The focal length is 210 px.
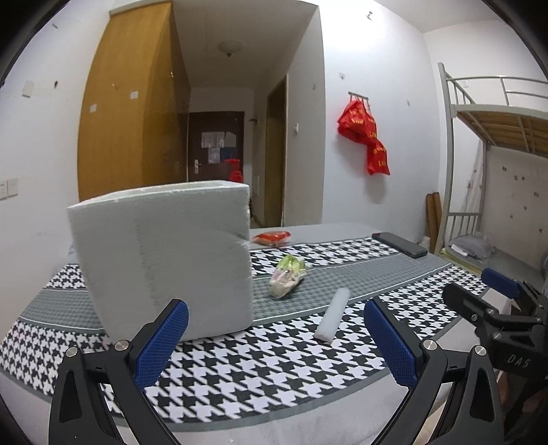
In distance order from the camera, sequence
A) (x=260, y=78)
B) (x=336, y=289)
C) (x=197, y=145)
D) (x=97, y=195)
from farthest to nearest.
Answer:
1. (x=197, y=145)
2. (x=260, y=78)
3. (x=97, y=195)
4. (x=336, y=289)

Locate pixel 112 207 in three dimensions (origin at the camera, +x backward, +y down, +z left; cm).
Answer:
(-13.2, -2.5, 13.1)

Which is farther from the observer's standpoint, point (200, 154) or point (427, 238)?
point (200, 154)

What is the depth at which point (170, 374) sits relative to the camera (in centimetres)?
15.4

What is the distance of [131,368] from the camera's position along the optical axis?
0.053 m

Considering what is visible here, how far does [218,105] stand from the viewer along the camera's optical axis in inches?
126.36

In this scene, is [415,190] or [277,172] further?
[277,172]

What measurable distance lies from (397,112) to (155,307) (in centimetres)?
212.8

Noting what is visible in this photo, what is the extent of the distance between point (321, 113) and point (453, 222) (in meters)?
1.276

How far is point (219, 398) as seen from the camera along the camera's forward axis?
5.43 inches

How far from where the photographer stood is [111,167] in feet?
3.452

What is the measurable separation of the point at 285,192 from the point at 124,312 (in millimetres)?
2122

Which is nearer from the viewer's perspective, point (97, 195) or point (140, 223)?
point (140, 223)

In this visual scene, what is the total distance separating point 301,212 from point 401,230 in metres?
1.022

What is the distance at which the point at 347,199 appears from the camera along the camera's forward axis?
1.525 meters

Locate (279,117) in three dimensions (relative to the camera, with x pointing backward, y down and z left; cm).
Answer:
(-253.2, -164.7, -5.4)

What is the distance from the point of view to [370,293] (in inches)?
11.81

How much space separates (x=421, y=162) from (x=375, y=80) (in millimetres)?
938

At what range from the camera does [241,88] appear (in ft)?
10.519

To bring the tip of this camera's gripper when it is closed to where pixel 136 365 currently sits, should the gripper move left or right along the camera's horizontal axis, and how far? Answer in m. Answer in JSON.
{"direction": "left", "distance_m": 0.051}

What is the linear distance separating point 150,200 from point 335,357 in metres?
0.226

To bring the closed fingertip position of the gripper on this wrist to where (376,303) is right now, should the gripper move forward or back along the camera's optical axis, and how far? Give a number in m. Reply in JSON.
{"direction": "back", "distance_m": 0.035}

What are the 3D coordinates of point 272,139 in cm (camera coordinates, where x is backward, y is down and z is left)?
(-264.8, -133.9, 4.4)

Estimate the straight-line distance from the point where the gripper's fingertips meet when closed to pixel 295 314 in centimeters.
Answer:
14.5

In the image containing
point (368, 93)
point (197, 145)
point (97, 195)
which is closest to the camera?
point (97, 195)

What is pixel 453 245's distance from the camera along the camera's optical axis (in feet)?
3.708

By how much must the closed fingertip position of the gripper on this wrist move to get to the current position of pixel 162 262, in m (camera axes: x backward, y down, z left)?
(-0.030, -0.014, 0.096)
